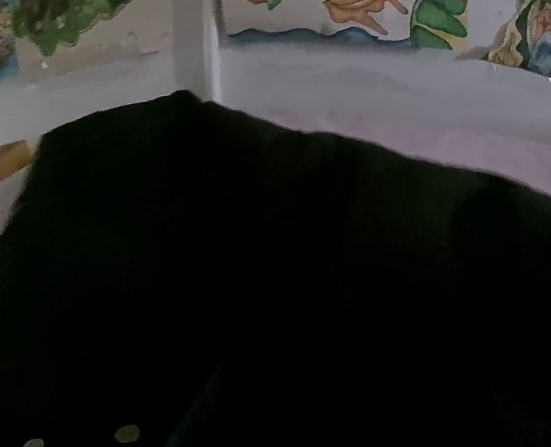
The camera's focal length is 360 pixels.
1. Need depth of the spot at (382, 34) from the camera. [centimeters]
About 32.5 cm.
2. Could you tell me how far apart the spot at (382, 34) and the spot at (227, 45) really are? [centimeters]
About 16.3 cm.
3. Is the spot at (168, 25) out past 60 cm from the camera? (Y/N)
N.
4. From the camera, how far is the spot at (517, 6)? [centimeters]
About 27.8 cm.
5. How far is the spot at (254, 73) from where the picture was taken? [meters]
About 0.371 m.
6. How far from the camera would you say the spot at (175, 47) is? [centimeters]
About 36.0 cm.
